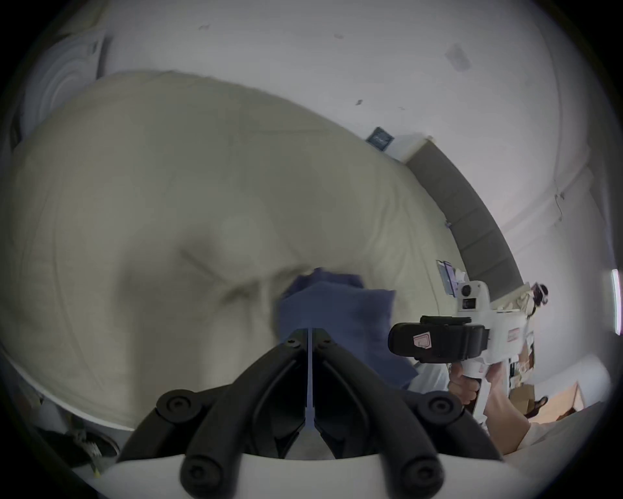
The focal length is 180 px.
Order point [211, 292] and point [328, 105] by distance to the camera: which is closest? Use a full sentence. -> Of point [211, 292] and point [328, 105], the one in front from the camera's view is point [211, 292].
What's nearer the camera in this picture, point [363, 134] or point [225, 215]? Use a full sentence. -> In the depth comparison of point [363, 134] and point [225, 215], the closer one is point [225, 215].
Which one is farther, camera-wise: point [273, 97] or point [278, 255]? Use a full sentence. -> Comparing point [273, 97] with point [278, 255], the object at greater depth is point [273, 97].
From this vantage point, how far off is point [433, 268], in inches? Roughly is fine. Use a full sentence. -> From the viewpoint of this photo, point [433, 268] is 21 inches away.
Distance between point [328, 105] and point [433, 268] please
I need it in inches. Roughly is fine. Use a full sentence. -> The segment joining point [328, 105] and point [433, 268] has a length of 39 inches.
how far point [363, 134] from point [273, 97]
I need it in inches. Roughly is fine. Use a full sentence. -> Taking depth into account, point [363, 134] and point [273, 97] are 30 inches apart.
